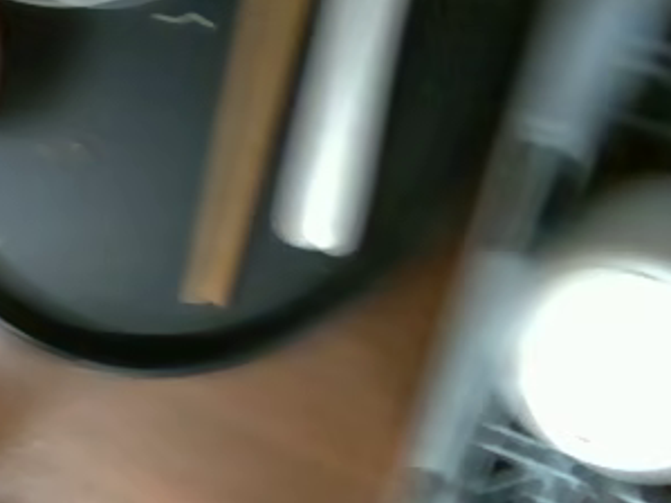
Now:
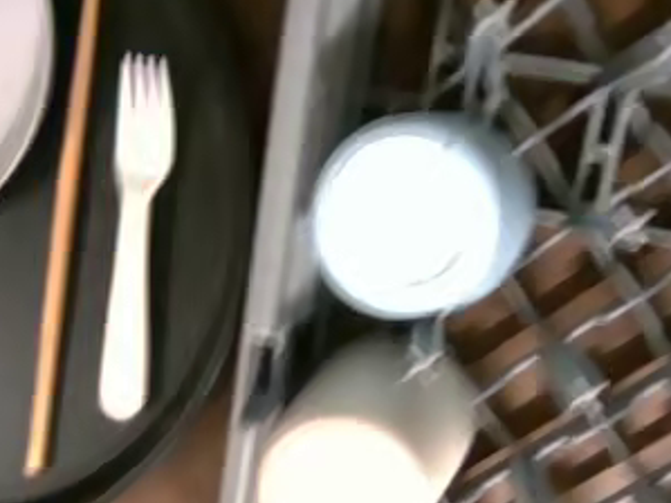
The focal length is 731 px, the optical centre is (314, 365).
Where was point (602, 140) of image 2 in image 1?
out of view
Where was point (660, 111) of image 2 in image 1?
out of view
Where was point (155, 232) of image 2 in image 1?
[397, 21]
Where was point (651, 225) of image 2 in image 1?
out of view
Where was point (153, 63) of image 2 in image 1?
out of view
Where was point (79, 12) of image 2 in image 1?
out of view
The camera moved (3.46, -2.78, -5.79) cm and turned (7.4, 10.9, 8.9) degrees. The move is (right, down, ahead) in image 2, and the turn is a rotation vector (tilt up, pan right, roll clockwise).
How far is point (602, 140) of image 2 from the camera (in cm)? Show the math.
Match in image 1: out of view, so can't triangulate
Depth by eye ≈ 28.5 cm
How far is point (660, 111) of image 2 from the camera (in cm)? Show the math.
Match in image 1: out of view, so can't triangulate
Depth by eye ≈ 28.3 cm
